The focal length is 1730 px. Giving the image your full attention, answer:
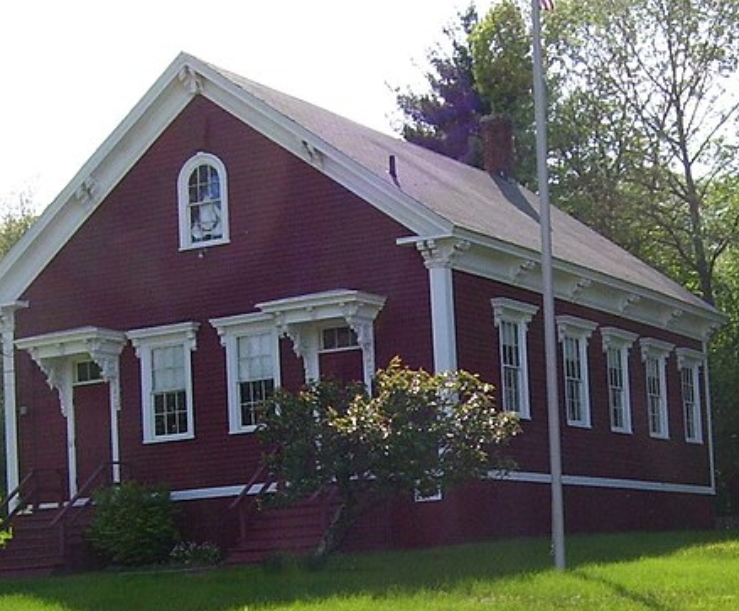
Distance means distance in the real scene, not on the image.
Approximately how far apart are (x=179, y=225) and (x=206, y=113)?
1.95 metres

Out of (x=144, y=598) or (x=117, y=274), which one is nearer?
(x=144, y=598)

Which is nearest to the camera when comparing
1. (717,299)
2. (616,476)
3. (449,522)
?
(449,522)

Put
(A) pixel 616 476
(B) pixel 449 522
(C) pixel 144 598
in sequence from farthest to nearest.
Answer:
(A) pixel 616 476
(B) pixel 449 522
(C) pixel 144 598

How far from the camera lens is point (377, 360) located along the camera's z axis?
2697cm

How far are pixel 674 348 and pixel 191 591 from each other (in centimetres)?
1739

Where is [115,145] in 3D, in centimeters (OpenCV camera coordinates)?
(-441, -277, 2986)

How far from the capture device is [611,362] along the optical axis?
1282 inches

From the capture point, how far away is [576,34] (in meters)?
51.8

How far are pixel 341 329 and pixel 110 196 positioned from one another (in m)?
5.36

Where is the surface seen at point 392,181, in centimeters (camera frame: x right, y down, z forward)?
(36, -194, 2701)

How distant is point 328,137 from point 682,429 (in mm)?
11873

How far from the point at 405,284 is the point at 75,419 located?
7.14 meters

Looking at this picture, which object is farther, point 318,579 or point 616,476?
point 616,476

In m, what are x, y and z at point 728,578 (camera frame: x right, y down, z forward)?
(3.90, 2.96, 18.92)

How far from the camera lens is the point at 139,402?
29.5m

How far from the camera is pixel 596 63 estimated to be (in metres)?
51.1

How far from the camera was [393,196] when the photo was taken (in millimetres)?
26485

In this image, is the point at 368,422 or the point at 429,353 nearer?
the point at 368,422

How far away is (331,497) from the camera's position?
1012 inches

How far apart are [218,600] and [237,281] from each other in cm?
947

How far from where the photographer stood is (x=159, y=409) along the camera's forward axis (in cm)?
2938

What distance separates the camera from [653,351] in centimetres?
3477
